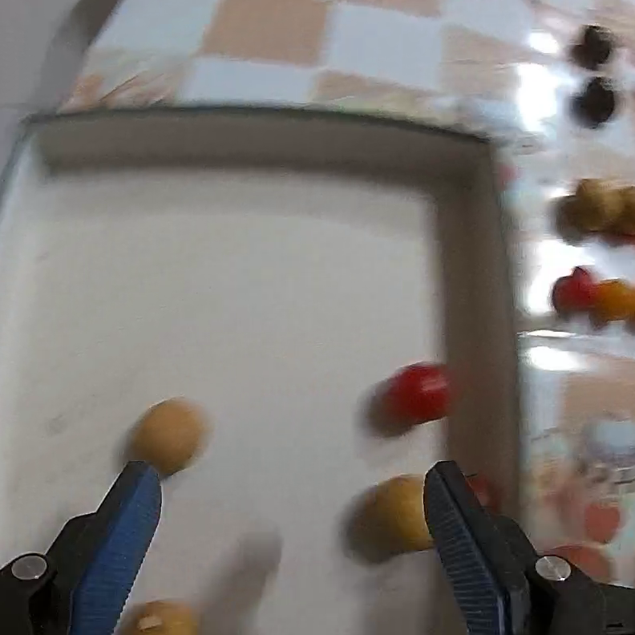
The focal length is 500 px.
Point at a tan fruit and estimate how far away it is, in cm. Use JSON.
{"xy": [168, 434], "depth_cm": 16.3}
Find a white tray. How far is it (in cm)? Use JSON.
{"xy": [222, 273], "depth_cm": 20.3}
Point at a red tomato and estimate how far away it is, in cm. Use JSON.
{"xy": [414, 396], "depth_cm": 17.3}
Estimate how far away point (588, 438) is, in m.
0.195
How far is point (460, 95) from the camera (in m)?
0.234
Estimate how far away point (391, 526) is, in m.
0.162
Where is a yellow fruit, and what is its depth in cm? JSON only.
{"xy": [159, 632], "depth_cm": 14.5}
